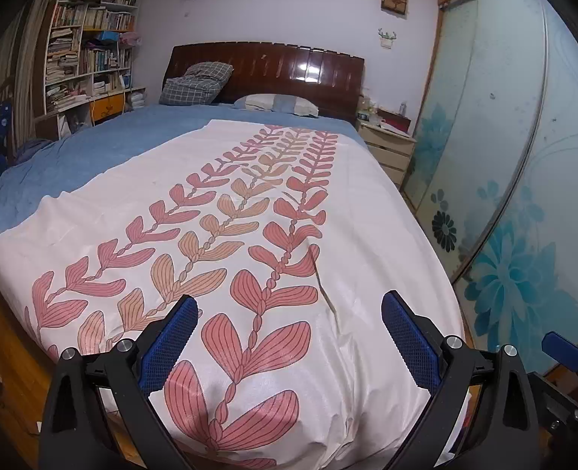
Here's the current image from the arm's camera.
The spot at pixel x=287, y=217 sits 407 millimetres from the camera.
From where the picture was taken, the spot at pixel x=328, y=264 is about 307 millimetres away.
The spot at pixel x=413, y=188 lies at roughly 1740 millimetres from the camera.
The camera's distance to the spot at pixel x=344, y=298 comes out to 258 millimetres.
